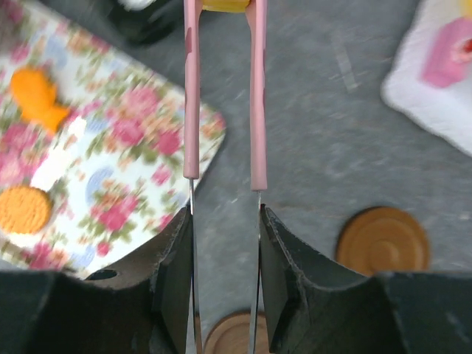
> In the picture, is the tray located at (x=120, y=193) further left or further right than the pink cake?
left
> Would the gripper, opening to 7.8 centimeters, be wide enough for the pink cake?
yes
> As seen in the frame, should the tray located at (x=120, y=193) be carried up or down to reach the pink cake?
up
